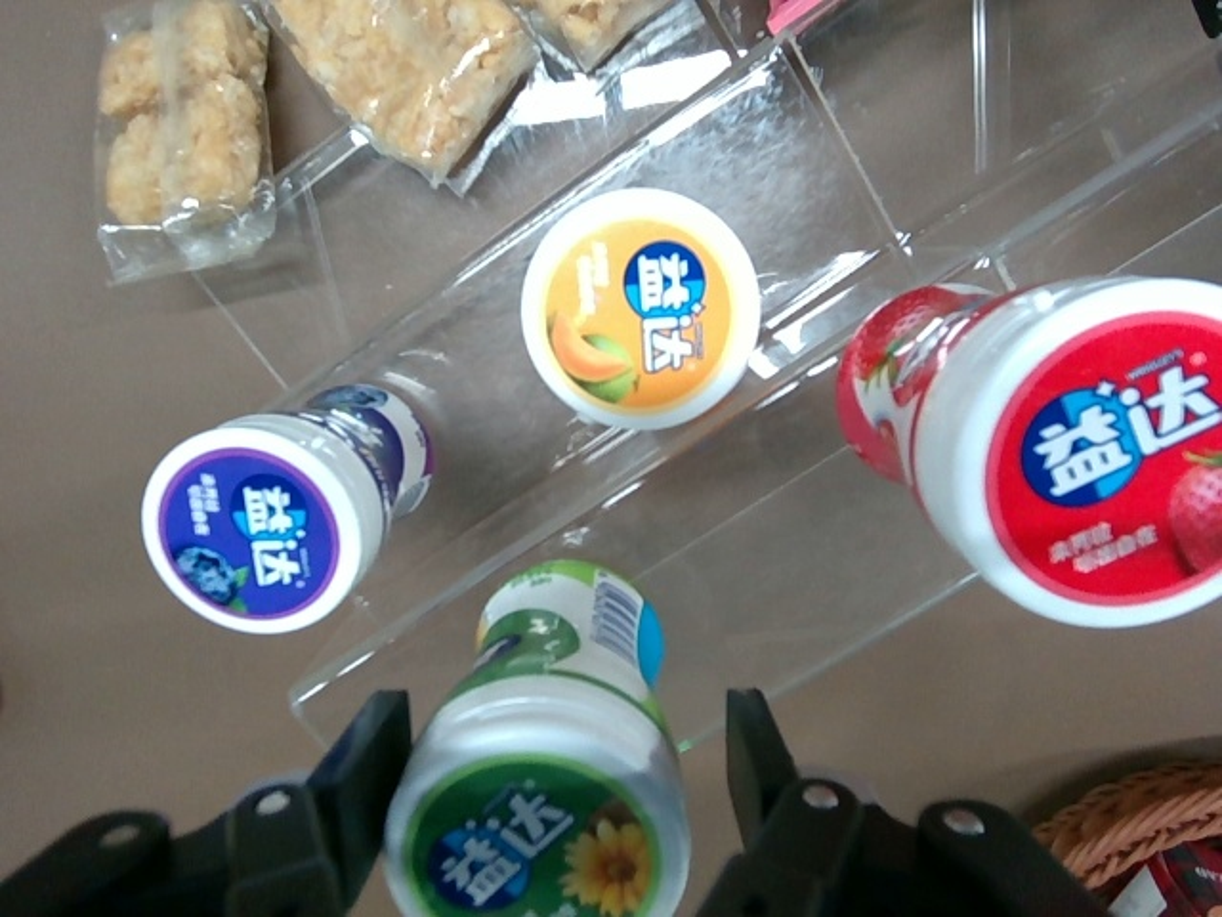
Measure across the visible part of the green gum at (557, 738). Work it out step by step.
True size: about 4.5 cm
Opposite edges: (421, 738), (671, 738)
Size in pixels = 671 - 421 = 250 px
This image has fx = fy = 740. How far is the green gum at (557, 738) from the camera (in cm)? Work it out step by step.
Depth = focal length * true size / size in pixels = 740 * 4.5 / 250 = 13.3 cm
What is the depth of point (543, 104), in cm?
31.0
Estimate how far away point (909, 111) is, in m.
0.309
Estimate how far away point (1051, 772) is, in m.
0.384
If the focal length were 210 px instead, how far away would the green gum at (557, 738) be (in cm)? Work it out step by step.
Depth = focal length * true size / size in pixels = 210 * 4.5 / 250 = 3.8 cm
